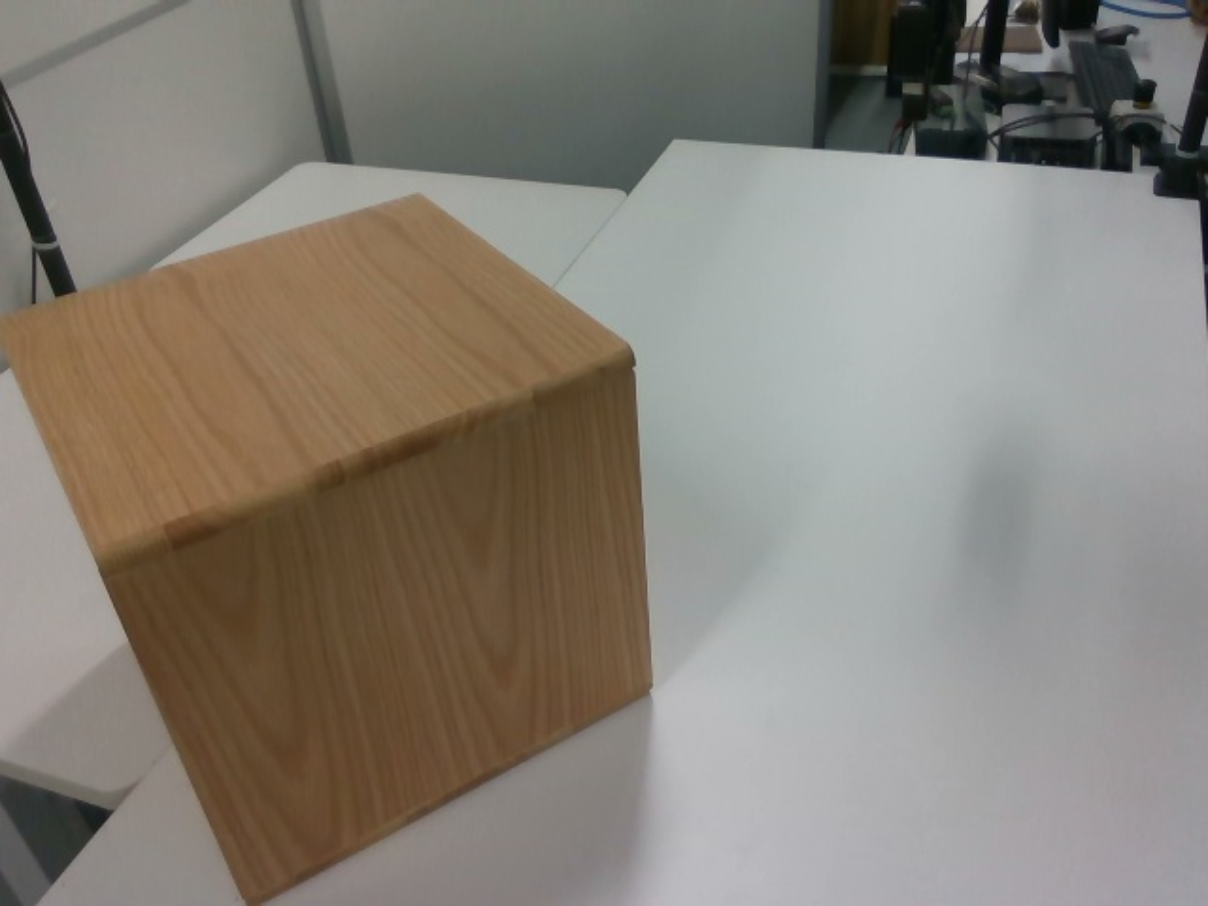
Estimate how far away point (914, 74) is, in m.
0.963
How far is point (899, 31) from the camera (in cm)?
95.2
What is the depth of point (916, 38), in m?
0.948
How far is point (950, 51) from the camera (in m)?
1.054
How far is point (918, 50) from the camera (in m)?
0.952
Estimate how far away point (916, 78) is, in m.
0.964
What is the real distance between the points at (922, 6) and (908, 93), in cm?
7.5
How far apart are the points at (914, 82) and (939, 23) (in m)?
0.052
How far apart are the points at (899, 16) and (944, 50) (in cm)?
12.9
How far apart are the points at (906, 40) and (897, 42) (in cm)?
0.8
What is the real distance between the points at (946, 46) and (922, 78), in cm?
11.8
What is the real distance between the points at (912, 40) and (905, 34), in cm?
0.8
